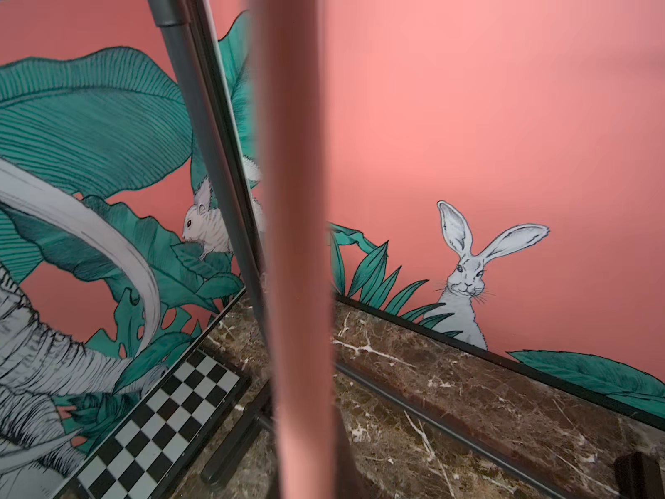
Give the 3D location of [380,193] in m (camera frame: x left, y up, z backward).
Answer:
(-0.090, 0.098, -0.551)

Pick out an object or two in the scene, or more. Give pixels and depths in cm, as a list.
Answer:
- blurred pink bar (297, 259): 5.3 cm

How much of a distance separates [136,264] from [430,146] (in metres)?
0.557

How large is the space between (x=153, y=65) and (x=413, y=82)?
1.381ft

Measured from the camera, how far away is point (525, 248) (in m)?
0.490

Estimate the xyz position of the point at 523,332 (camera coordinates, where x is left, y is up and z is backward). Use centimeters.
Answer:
(-37.2, -15.4, -57.5)

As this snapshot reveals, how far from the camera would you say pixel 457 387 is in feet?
1.817

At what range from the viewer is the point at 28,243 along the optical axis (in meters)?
0.353

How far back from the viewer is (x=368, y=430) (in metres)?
0.500

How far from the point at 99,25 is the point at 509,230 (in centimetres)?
67.7

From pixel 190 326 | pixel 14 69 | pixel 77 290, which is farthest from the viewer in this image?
pixel 190 326

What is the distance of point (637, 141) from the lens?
36.7 centimetres

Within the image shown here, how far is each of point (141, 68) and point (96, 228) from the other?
0.251 m

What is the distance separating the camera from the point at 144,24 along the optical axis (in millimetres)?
424

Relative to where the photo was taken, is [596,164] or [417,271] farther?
[417,271]

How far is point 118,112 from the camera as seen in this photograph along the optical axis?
0.417 metres

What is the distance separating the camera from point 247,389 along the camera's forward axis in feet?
1.800

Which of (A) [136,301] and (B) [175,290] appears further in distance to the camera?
(B) [175,290]
